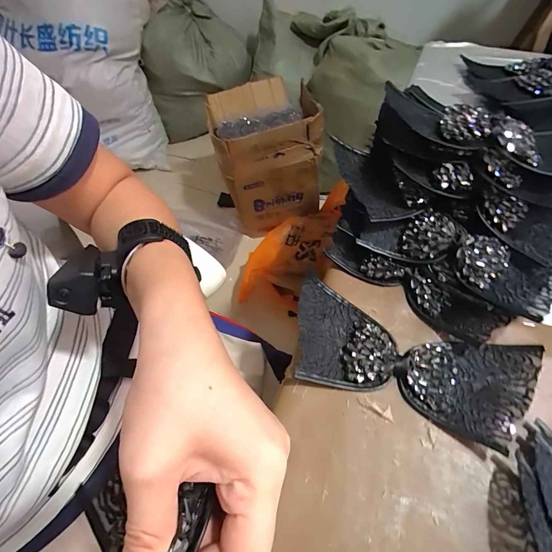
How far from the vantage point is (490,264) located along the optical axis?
11.63 inches

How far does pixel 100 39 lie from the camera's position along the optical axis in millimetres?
1164

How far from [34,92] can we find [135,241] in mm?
115

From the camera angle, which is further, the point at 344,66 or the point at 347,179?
the point at 344,66

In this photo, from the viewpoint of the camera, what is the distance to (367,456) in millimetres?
258

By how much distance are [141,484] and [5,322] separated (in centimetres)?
16.1

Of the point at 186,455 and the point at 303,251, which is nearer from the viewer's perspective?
the point at 186,455

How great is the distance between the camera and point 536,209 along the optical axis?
0.304m

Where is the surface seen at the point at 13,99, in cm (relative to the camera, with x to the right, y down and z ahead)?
(-16.3, -11.0, 20.3)

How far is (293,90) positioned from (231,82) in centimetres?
26.0

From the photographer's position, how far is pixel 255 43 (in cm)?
146.2

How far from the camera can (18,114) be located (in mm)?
207

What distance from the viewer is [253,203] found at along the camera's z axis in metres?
1.132

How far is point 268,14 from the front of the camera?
1.342 metres

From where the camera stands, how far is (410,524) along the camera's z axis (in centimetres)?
23.3

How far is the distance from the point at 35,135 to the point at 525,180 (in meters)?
0.391

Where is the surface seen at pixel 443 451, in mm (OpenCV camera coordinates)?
(130, 137, 255)

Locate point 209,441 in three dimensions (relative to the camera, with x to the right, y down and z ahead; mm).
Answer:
(-29, 72, 141)

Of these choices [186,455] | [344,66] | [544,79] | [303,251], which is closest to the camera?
[186,455]

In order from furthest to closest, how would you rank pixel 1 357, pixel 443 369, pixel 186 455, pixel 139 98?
pixel 139 98
pixel 443 369
pixel 1 357
pixel 186 455

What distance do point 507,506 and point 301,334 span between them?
0.192 metres

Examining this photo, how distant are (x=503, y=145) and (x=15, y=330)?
42.1 cm
